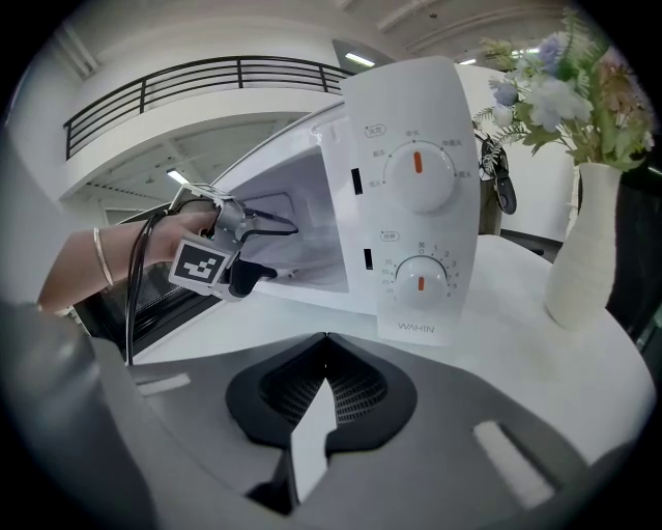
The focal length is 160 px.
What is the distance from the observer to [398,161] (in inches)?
2.71

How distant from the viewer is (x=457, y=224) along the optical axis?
8.1 centimetres

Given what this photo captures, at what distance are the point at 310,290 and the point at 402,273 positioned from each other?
0.500 feet

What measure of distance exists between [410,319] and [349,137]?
0.17m

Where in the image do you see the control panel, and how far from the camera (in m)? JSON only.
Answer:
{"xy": [413, 197], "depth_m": 0.076}

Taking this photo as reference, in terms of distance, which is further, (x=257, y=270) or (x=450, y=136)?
(x=257, y=270)

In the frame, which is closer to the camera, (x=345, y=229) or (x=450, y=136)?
(x=450, y=136)

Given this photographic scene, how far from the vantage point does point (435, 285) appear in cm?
9.3

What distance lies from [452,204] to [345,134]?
10.3cm

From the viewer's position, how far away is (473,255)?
0.08 metres

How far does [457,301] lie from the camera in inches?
3.99

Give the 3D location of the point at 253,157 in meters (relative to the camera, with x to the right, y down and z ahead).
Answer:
(-0.097, -0.135, 0.160)

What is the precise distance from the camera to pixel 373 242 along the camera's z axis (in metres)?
0.12

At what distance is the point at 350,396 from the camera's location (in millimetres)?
78

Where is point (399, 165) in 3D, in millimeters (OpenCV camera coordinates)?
(36, -52, 70)

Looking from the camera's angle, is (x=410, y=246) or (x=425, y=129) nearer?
(x=425, y=129)

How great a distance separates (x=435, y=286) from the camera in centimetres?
9.3
